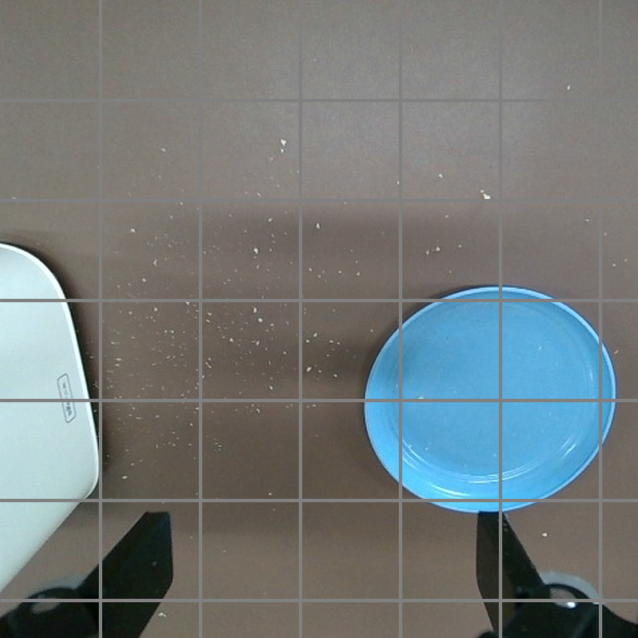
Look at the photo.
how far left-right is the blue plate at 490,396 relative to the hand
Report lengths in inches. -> right: 4.6
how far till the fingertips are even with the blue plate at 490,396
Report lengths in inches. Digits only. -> 10.3
